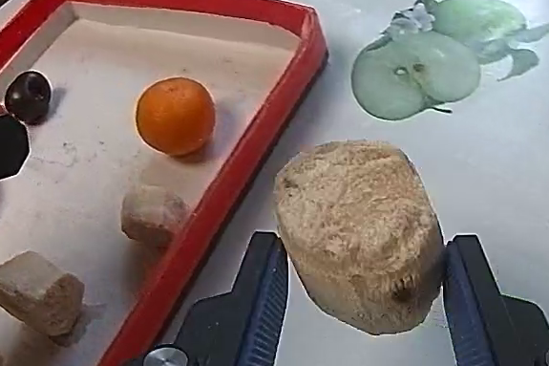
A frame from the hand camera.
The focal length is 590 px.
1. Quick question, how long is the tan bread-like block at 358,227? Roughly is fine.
4cm
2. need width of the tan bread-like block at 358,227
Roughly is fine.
3cm
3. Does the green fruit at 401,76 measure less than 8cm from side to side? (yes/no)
yes
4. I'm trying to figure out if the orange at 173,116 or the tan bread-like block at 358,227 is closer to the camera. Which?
the tan bread-like block
